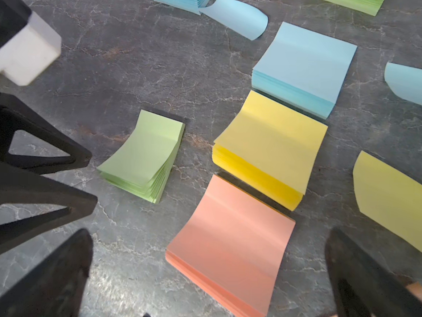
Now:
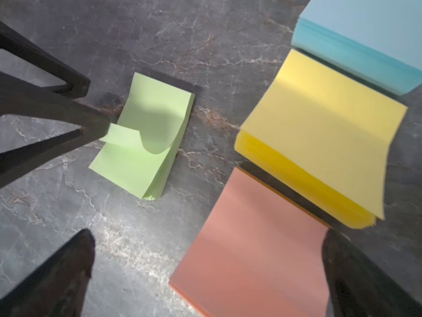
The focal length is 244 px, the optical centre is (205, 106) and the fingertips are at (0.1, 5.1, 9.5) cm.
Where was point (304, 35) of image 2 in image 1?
[258, 80]
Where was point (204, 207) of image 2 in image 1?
[191, 207]
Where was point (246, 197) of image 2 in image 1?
[222, 196]
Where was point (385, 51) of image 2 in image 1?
[308, 90]
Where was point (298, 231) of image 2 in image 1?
[261, 218]
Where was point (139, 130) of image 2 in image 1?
[141, 152]
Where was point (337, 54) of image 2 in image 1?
[281, 93]
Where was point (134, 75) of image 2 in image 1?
[140, 112]
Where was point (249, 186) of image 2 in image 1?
[225, 188]
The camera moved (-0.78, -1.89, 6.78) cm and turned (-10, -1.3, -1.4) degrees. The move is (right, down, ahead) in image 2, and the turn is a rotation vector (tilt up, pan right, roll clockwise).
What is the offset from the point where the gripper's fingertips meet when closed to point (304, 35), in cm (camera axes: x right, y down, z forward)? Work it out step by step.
In image 1: (258, 80)
Lens distortion: small
With the camera's turn undone = (258, 80) rotated by (10, 1.3, 1.4) degrees = (267, 37)
Disparity in x = 267 - 304 = -37 px
Pixels from centre = 267 - 205 = 62 px
Depth = (focal length · move right - pixels from centre · move ahead) / disparity = (244 · (-0.78) - 62 · 6.78) / (-37) = (-190.32 - 420.36) / (-37) = -610.68 / (-37) = 16.5 cm
Right of the camera ≈ 6.7 cm
Down from the camera ≈ -4.5 cm
From the fingertips = (right, down, depth) - fingertips = (6.7, -4.5, 16.5) - (0.1, 5.1, 9.5) = (6.6, -9.6, 7.0) cm
Between the fingers? no
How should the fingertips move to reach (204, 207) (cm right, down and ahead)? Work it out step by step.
In image 1: (191, 207)
Lens distortion: small
With the camera's turn undone = (191, 207) rotated by (10, 1.3, 1.4) degrees = (195, 160)
Disparity in y = 160 - 207 = -47 px
Pixels from centre = 160 - 106 = 54 px
Depth = (focal length · move down - pixels from centre · move ahead) / disparity = (244 · (-1.89) - 54 · 6.78) / (-47) = (-461.16 - 366.12) / (-47) = -827.28 / (-47) = 17.6 cm
Right of the camera ≈ -0.1 cm
Down from the camera ≈ 6.8 cm
From the fingertips = (right, down, depth) - fingertips = (-0.1, 6.8, 17.6) - (0.1, 5.1, 9.5) = (-0.2, 1.7, 8.1) cm
Between the fingers? no
